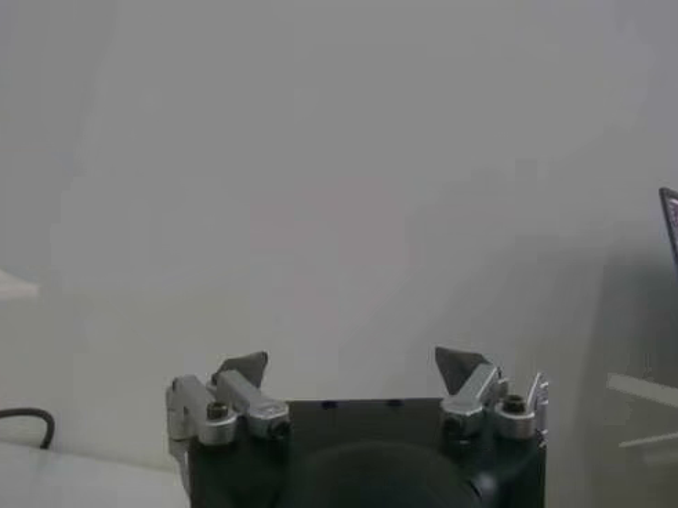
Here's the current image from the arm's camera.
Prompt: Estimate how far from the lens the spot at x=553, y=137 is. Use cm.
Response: ~61.8 cm.

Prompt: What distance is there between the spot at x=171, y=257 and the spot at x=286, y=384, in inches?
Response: ~7.5 in.

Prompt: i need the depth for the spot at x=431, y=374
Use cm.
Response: ~55.8 cm.

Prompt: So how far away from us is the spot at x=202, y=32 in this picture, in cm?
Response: ~51.7 cm.

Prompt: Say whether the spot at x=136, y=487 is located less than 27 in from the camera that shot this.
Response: Yes.

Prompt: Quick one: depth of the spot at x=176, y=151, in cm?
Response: ~51.1 cm.

